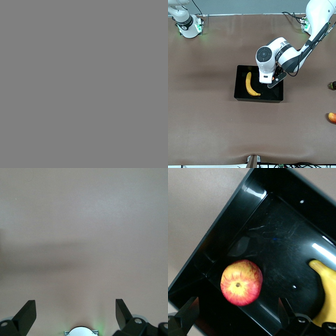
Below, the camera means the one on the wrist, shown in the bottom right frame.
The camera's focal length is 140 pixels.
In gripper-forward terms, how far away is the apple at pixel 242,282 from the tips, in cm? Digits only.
4.1

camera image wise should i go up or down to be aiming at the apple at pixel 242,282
up

